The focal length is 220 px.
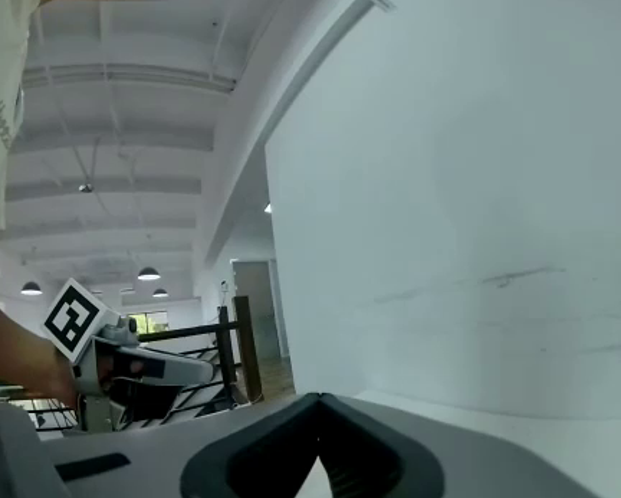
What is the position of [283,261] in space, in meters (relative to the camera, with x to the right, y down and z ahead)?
(-0.135, 0.060, 1.101)

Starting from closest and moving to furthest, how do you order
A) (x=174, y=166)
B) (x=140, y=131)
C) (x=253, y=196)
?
(x=253, y=196) → (x=140, y=131) → (x=174, y=166)

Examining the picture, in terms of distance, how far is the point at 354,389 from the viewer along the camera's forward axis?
2.073ft

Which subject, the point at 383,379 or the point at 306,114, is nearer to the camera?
the point at 383,379

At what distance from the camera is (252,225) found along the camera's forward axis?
4.31 m

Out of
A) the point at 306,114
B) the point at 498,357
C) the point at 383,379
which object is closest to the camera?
the point at 498,357

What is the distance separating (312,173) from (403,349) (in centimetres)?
74.0

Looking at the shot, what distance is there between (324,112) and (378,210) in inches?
20.86

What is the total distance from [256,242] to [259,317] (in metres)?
1.50

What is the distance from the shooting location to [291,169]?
3.500 feet

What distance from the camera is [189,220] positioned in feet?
15.37

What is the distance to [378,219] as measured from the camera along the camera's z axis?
23.84 inches

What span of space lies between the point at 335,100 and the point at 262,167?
0.93 meters

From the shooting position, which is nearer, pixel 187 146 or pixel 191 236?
pixel 187 146

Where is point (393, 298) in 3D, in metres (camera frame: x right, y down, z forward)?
(0.222, 0.128, 0.545)

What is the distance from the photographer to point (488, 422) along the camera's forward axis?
26.0 centimetres

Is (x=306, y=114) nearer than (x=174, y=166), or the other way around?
(x=306, y=114)

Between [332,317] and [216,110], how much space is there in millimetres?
3051

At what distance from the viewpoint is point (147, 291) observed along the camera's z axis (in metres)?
4.19

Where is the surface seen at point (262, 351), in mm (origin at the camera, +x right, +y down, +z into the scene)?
(-972, 1997, 3900)

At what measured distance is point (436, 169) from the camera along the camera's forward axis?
0.47m

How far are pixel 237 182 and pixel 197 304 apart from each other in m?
3.85

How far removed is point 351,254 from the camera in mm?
691
